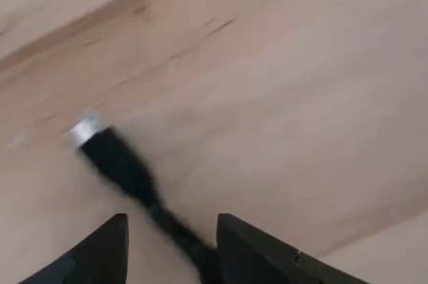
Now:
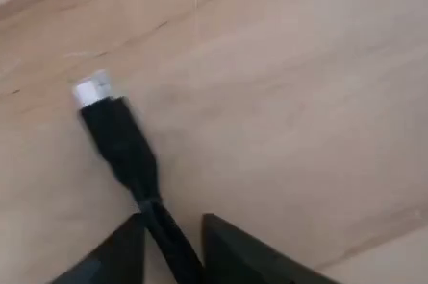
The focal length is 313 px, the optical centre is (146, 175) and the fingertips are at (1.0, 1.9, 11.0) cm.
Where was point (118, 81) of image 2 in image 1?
[135, 107]
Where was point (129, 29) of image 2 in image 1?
[146, 60]
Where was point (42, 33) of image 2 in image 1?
[69, 66]
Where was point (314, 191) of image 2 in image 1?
[308, 193]
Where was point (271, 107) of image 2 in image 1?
[270, 124]
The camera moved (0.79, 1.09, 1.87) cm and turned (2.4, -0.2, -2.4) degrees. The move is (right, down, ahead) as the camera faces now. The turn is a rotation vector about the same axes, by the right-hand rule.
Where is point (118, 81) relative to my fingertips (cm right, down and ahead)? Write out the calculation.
In image 1: (135, 107)
Lens distortion: small
With the camera's turn undone = (135, 107) rotated by (-2.4, 0.2, 2.4) degrees = (139, 120)
Parallax in y = 120 - 81 = 39 px
Pixels from centre = 120 - 175 = -55 px
Depth = (focal length * move down - pixels from centre * move ahead) / parallax = (313 * 1.09 - (-55) * 1.87) / 39 = (341.17 - (-102.85)) / 39 = 444.02 / 39 = 11.4 cm
Right of the camera = (x - centre x) * depth / focal length = (118 - 146) * 11.4 / 313 = -1.0 cm
Down from the camera = (y - centre y) * depth / focal length = (81 - 175) * 11.4 / 313 = -3.4 cm
From the fingertips = (right, down, depth) - fingertips = (-1.0, -3.4, 11.4) - (1.0, 1.9, 11.0) = (-2.0, -5.3, 0.4) cm
Between the fingers? no
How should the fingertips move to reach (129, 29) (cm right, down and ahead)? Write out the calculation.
In image 1: (146, 60)
Lens distortion: small
With the camera's turn undone = (146, 60) rotated by (-2.4, 0.2, 2.4) degrees = (152, 75)
Parallax in y = 75 - 29 = 46 px
Pixels from centre = 75 - 175 = -100 px
Depth = (focal length * move down - pixels from centre * move ahead) / parallax = (313 * 1.09 - (-100) * 1.87) / 46 = (341.17 - (-187)) / 46 = 528.17 / 46 = 11.5 cm
Right of the camera = (x - centre x) * depth / focal length = (129 - 146) * 11.5 / 313 = -0.6 cm
Down from the camera = (y - centre y) * depth / focal length = (29 - 175) * 11.5 / 313 = -5.4 cm
From the fingertips = (right, down, depth) - fingertips = (-0.6, -5.4, 11.5) - (1.0, 1.9, 11.0) = (-1.6, -7.3, 0.5) cm
Between the fingers? no
